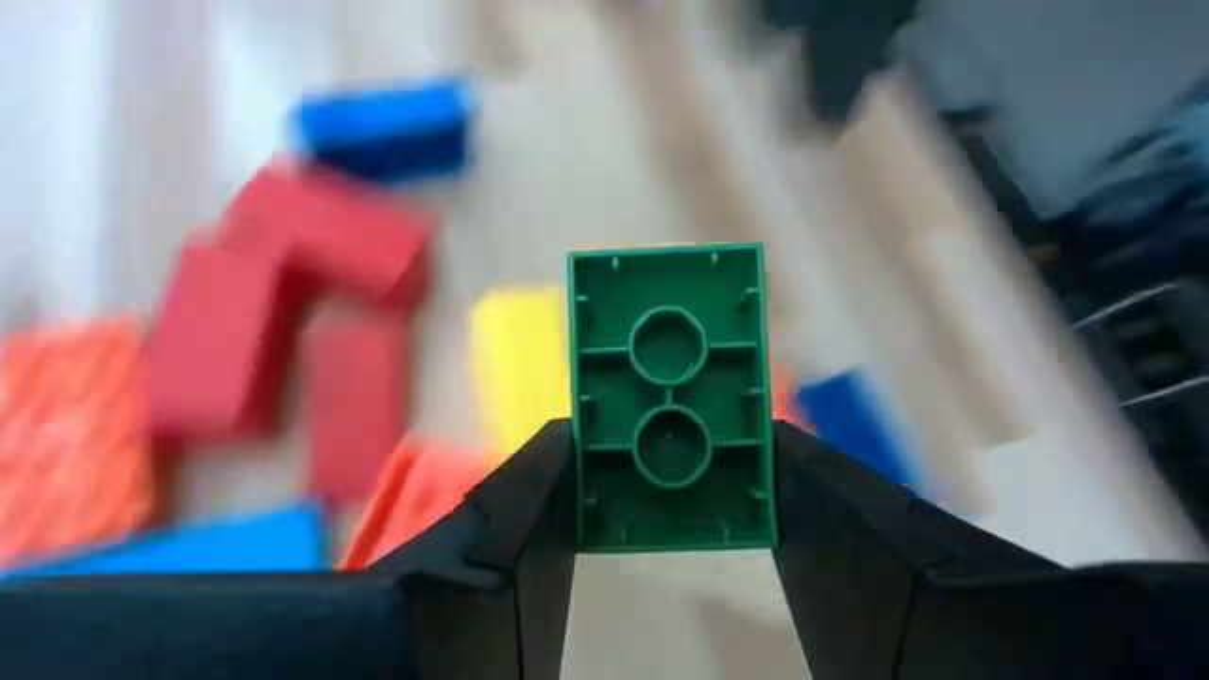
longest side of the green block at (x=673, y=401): 47 millimeters
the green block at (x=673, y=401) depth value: 95 millimeters
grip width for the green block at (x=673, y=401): 30 millimeters
